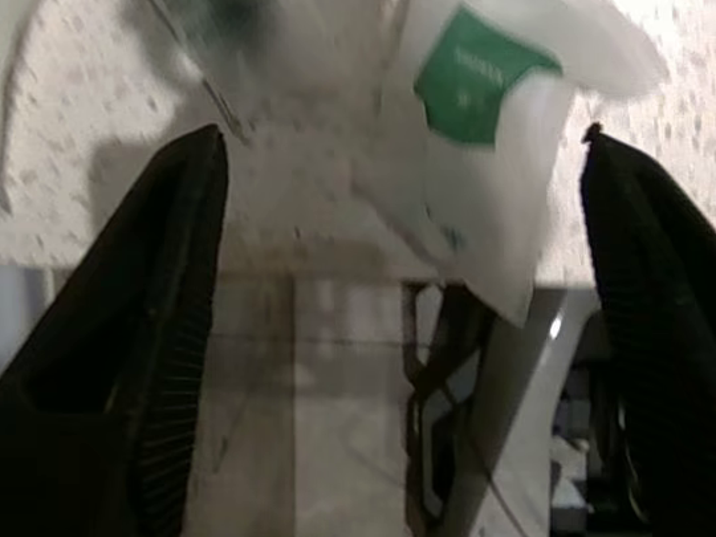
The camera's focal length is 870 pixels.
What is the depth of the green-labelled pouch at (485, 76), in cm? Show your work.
Actual size ≈ 2.7 cm
Opposite edges: (449, 141), (510, 35)
Size in the image = √((510 - 449)² + (141 - 35)²) = 122 px
Depth = focal length × actual size / size in the image = 870 × 2.7 / 122 = 19.3 cm
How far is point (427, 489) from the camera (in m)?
1.007
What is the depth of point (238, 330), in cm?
114.0
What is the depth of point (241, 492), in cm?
118.0
